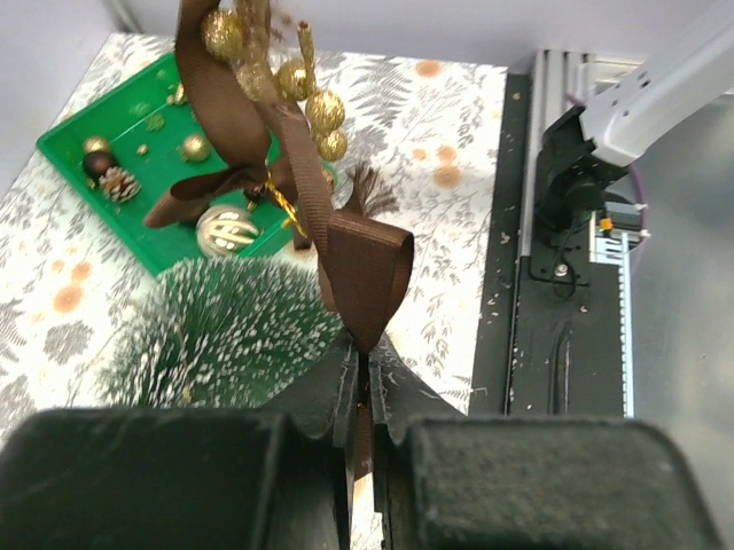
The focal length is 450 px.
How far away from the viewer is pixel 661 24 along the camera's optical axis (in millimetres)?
648

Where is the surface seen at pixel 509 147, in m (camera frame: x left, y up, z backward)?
(-0.208, 0.195, -0.657)

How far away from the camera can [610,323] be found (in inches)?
20.32

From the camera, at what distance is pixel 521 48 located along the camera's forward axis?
0.718 m

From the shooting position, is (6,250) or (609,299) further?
(6,250)

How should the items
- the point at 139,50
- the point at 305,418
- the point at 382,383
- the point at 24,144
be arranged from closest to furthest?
1. the point at 305,418
2. the point at 382,383
3. the point at 24,144
4. the point at 139,50

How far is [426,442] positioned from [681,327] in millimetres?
600

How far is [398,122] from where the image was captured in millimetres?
671

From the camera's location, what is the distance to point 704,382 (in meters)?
0.484

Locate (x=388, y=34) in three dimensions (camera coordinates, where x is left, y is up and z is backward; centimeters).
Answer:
(-3.3, 40.6, -73.7)

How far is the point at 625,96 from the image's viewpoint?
40.5 cm

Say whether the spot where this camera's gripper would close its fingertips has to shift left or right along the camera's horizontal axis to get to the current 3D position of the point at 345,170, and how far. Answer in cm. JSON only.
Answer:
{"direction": "left", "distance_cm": 3.1}

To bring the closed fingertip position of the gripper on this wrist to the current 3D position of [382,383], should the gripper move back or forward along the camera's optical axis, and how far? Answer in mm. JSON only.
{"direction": "back", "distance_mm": 55}

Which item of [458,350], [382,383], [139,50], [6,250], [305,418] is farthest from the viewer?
[139,50]

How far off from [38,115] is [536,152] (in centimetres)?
75.8

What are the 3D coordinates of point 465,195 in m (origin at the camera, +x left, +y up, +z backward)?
(-0.131, 0.114, -0.608)

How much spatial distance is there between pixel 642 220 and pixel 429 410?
1.979ft

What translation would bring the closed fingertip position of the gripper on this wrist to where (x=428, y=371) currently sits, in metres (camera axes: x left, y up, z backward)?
(-0.070, -0.086, -0.359)

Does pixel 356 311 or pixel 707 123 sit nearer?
pixel 356 311

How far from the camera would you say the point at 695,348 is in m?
0.500

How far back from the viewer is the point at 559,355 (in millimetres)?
506

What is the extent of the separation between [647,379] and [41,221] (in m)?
0.812

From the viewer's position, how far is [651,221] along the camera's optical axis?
572 millimetres

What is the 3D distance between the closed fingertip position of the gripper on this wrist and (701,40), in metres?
0.382

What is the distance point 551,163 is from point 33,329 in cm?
65.8
